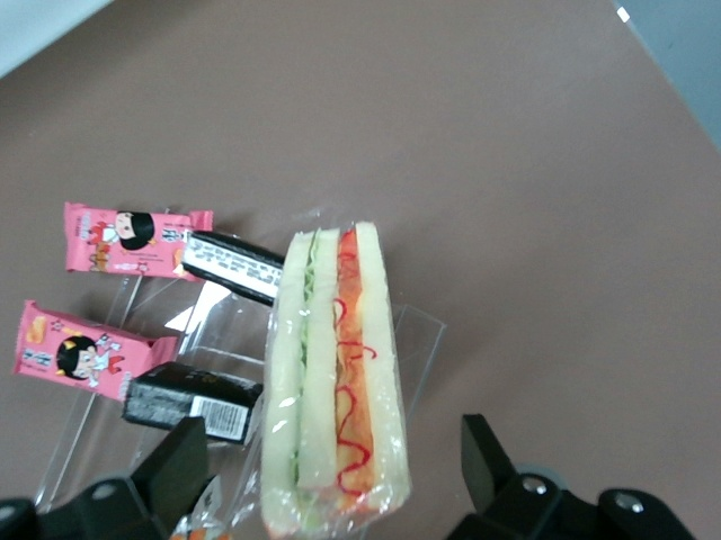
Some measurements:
Quick one: lateral offset from the jaws to the sandwich located at [332, 384] (mm)? Positive means left.
+3
What advance is still needed to bring the fingertips level with the sandwich located at [332, 384] (mm)?
17
